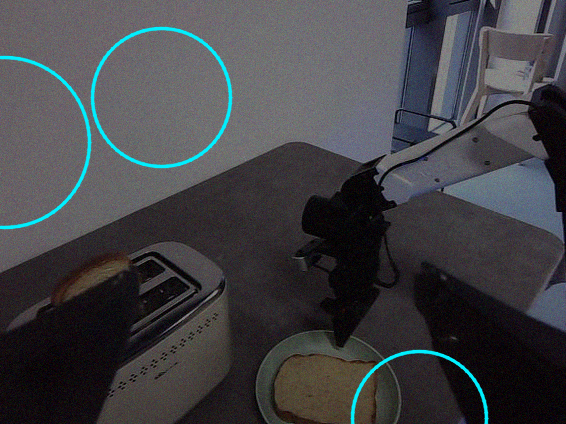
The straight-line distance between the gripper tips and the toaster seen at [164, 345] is 4.7 centimetres.
